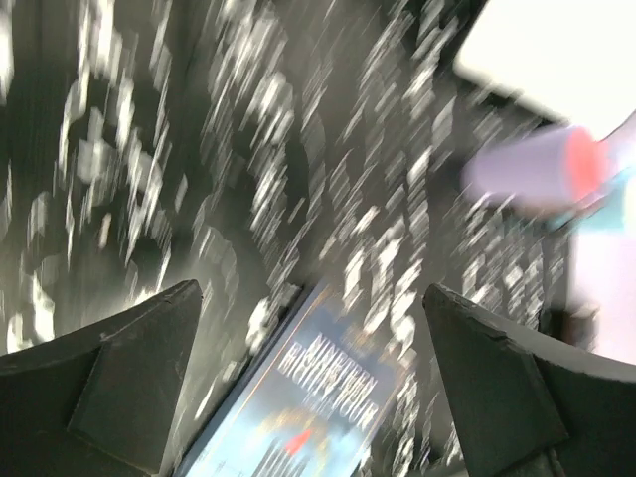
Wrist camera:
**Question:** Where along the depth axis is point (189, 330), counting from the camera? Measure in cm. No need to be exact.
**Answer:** Close to 14 centimeters.

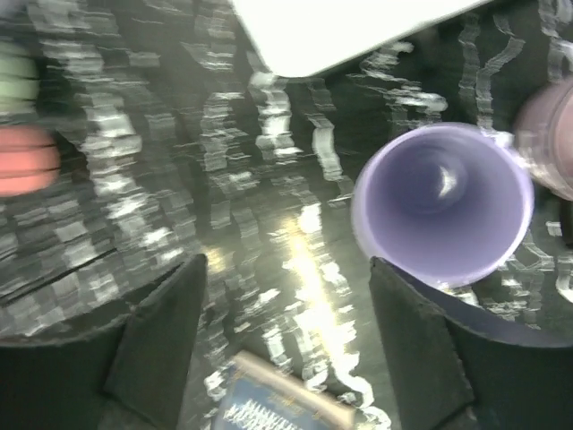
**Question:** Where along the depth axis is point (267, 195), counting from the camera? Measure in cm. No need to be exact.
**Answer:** Close to 36 centimeters.

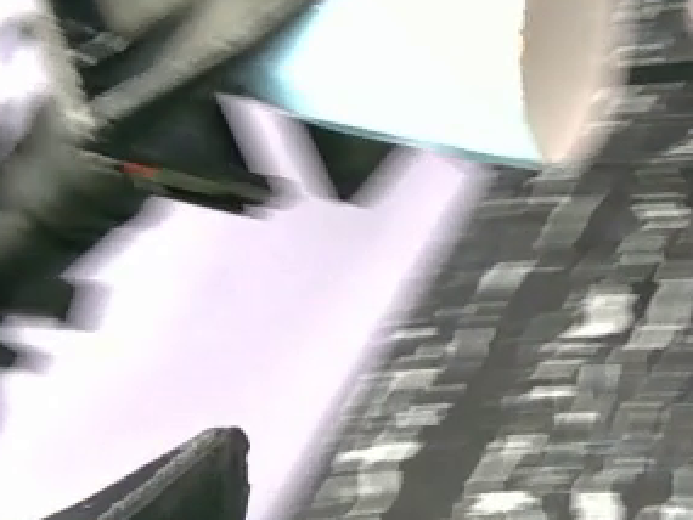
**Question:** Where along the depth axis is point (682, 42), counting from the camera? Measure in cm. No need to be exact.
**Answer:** Close to 72 centimeters.

